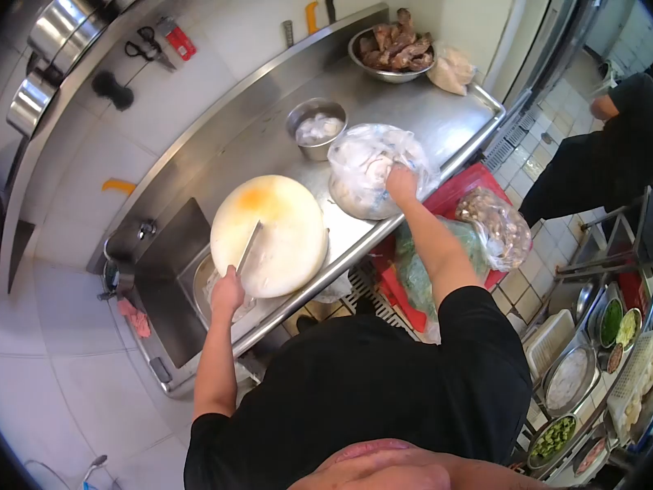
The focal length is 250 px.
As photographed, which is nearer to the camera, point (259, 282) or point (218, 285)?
point (218, 285)

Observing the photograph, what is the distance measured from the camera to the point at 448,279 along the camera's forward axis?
0.383m

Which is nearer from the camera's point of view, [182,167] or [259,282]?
[259,282]

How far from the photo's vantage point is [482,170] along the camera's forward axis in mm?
859

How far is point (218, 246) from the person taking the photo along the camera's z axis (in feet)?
2.361

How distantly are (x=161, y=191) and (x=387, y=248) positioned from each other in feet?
3.015

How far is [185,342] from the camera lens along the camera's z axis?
3.900ft

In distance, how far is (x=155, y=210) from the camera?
860 millimetres

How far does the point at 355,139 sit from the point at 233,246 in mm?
472

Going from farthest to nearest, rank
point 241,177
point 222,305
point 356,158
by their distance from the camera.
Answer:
point 241,177, point 356,158, point 222,305

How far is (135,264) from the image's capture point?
2.988 ft

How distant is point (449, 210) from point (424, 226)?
553mm

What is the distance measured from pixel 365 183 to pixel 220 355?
54.4 cm

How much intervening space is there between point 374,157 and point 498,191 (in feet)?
2.135

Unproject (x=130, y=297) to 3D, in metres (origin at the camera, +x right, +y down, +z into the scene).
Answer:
(-0.849, 0.241, 0.831)

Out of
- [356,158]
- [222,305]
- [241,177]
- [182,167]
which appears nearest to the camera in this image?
[222,305]

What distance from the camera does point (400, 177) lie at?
64.4cm

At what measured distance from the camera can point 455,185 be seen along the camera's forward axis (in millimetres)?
907

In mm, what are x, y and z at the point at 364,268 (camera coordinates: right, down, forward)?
(217, 137, 1440)

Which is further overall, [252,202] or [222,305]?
[252,202]

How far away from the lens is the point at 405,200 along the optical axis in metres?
0.603

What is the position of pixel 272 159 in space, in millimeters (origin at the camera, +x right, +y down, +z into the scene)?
(-224, -352, 983)

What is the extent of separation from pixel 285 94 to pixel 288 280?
0.729m
